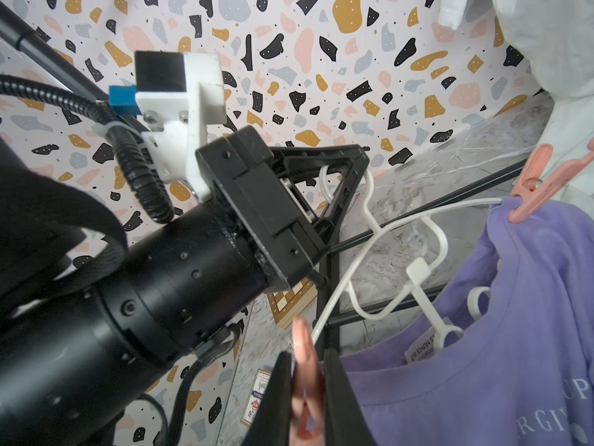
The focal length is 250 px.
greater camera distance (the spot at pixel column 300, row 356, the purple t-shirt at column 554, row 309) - the purple t-shirt at column 554, row 309
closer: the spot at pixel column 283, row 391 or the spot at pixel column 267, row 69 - the spot at pixel column 283, row 391
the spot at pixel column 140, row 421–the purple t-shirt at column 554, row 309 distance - 682 mm
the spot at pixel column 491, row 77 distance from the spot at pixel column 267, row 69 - 463 mm
